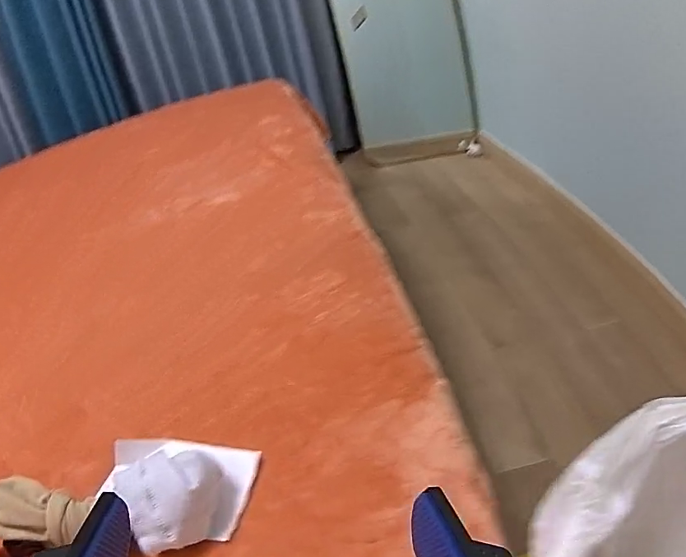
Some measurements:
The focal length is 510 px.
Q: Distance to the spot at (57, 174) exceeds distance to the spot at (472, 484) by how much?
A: From the camera, the spot at (57, 174) is more distant than the spot at (472, 484) by 76.2 cm.
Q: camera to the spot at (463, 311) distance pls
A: The spot at (463, 311) is at a depth of 121.2 cm.
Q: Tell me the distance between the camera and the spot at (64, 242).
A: Along the camera's viewing axis, the spot at (64, 242) is 72.6 cm out.
